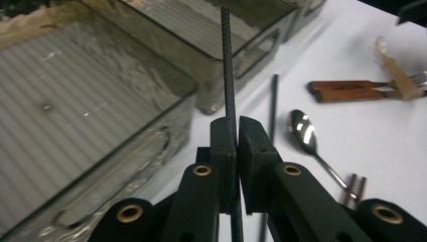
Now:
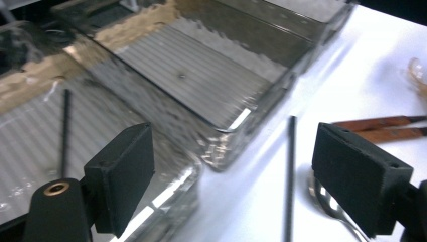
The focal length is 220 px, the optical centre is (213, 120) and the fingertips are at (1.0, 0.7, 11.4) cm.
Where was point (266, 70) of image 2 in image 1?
[252, 34]
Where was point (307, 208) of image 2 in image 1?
[286, 146]
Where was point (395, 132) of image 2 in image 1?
[361, 92]
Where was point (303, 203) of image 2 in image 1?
[282, 142]
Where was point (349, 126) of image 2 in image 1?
[324, 85]
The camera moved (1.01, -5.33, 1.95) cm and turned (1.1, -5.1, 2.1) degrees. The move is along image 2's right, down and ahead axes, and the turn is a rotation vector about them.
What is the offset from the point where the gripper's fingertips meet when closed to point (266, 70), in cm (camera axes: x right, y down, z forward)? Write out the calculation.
Same point in image 1: (252, 34)
Lens distortion: small
Corrected for the turn = (252, 34) rotated by (-1.1, 5.1, -2.1) degrees = (269, 35)
Shift in y = 35 - 70 = -35 px
Pixels from centre = 35 - 120 = -85 px
Depth = (focal length * move down - pixels from centre * move ahead) / shift = (220 * (-5.33) - (-85) * 1.95) / (-35) = (-1172.6 - (-165.75)) / (-35) = -1006.85 / (-35) = 28.8 cm
Right of the camera = (x - centre x) * depth / focal length = (266 - 213) * 28.8 / 220 = 6.9 cm
Down from the camera = (y - centre y) * depth / focal length = (70 - 120) * 28.8 / 220 = -6.5 cm
Offset = (right, down, depth) - fingertips = (6.9, -6.5, 28.8) - (1.0, 0.7, 11.4) = (5.9, -7.2, 17.4) cm
Between the fingers? no
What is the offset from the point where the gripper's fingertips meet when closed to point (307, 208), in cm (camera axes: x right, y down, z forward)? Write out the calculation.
Same point in image 1: (286, 146)
Lens distortion: small
Corrected for the turn = (286, 146) rotated by (-1.1, 5.1, -2.1) degrees = (310, 148)
Shift in y = 148 - 208 = -60 px
Pixels from centre = 148 - 120 = 28 px
Depth = (focal length * move down - pixels from centre * move ahead) / shift = (220 * (-5.33) - 28 * 1.95) / (-60) = (-1172.6 - 54.6) / (-60) = -1227.2 / (-60) = 20.5 cm
Right of the camera = (x - centre x) * depth / focal length = (307 - 213) * 20.5 / 220 = 8.8 cm
Down from the camera = (y - centre y) * depth / focal length = (208 - 120) * 20.5 / 220 = 8.2 cm
Offset = (right, down, depth) - fingertips = (8.8, 8.2, 20.5) - (1.0, 0.7, 11.4) = (7.8, 7.5, 9.1) cm
Between the fingers? no
